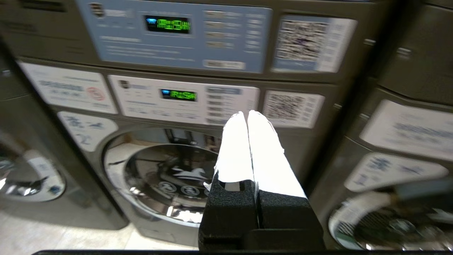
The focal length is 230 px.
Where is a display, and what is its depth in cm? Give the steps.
Location: (159, 24)
Opposite edges: (145, 23), (190, 26)
Apparent size = √((190 − 145)² + (26 − 23)²) = 45 px
Physical size ≈ 6.8 cm
Distance = focal length × physical size ÷ apparent size = 230 × 6.8 ÷ 45 = 34.8 cm
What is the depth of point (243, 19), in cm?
32.5
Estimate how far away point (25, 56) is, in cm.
42.6
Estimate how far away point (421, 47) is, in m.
0.324
